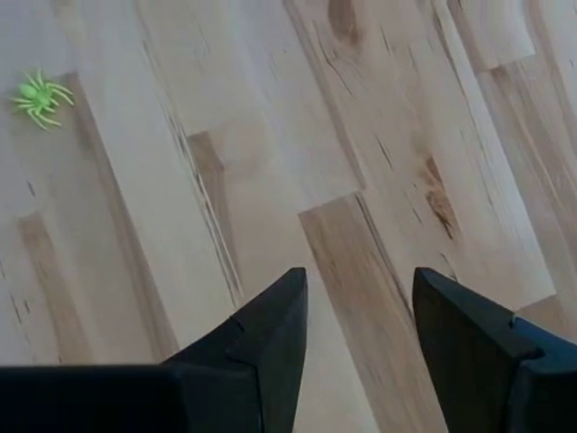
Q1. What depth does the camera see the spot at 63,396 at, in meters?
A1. 0.037

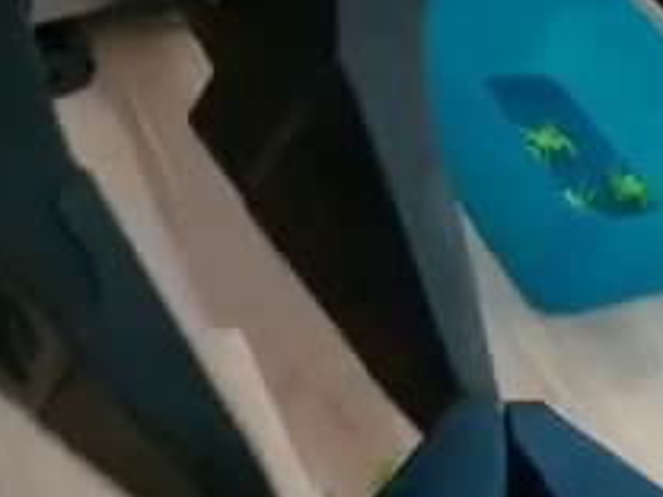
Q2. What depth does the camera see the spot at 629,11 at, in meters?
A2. 0.534

